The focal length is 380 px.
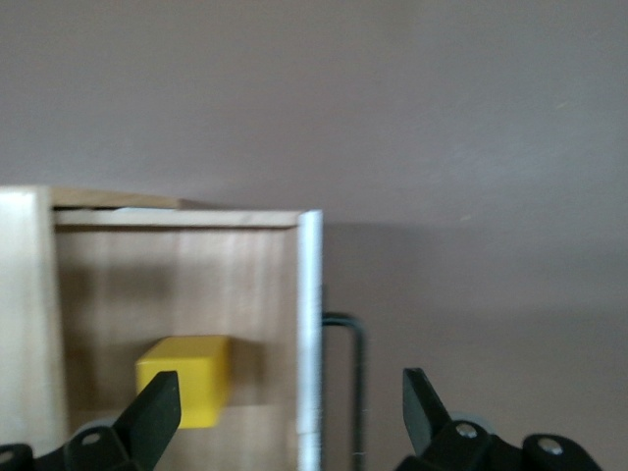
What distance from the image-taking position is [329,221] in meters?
0.41

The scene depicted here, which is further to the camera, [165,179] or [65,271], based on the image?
[165,179]

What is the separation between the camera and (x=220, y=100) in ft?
1.33

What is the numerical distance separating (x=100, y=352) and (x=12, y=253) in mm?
114

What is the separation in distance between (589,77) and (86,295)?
1.684 feet

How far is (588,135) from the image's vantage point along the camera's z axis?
1.280 feet

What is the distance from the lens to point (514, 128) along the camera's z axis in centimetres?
39.3

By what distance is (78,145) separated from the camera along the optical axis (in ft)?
1.37

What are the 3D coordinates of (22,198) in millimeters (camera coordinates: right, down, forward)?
(-167, -22, 214)

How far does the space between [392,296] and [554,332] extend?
179 mm

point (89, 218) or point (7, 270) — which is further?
point (89, 218)

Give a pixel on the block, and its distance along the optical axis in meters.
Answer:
(187, 377), 0.250 meters

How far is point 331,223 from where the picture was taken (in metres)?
0.41

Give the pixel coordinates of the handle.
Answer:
[355, 384]

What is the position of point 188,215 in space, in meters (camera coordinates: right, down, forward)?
(-0.082, -0.014, 0.245)

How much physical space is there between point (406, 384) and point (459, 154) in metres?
0.32

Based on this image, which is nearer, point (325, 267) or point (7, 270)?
point (7, 270)

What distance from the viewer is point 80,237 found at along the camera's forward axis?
29.1cm

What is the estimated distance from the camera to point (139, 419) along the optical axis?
0.12 m
